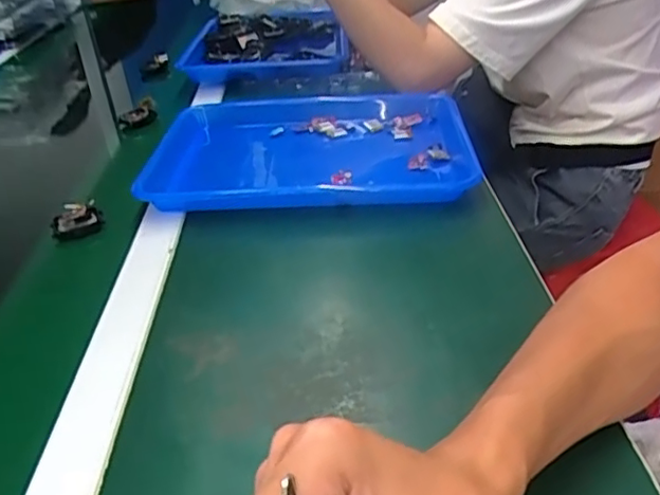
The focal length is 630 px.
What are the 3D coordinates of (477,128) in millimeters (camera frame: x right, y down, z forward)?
(232, -187, 990)

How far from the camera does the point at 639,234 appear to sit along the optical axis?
1.406 m

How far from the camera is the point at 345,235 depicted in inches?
22.31

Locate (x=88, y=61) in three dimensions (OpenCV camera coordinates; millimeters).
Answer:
(-581, -446, 1514)

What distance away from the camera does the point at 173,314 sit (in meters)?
0.482

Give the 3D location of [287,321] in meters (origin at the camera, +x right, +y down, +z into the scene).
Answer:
(-0.031, 0.053, 0.458)

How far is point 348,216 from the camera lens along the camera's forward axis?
58.8 cm

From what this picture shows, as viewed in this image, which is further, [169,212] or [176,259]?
[169,212]

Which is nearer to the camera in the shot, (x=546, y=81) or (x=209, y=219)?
(x=209, y=219)

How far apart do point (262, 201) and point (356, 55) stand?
16.80 inches

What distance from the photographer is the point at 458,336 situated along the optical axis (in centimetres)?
43.1

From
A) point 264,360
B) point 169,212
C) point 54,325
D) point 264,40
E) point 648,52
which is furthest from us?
point 264,40

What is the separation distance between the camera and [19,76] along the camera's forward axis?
4.191ft

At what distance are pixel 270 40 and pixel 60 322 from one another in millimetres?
636

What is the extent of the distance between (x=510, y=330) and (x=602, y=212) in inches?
23.16

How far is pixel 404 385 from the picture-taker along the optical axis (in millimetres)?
394

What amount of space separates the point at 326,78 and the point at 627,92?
0.415 metres

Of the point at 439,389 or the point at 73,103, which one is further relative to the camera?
the point at 73,103

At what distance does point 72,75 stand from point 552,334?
141.0cm

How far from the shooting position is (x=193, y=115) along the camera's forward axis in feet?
2.441

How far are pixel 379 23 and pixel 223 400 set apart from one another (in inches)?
29.56

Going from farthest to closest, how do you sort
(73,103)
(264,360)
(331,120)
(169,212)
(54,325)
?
(73,103) → (331,120) → (169,212) → (54,325) → (264,360)

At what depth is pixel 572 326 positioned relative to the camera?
0.355 metres
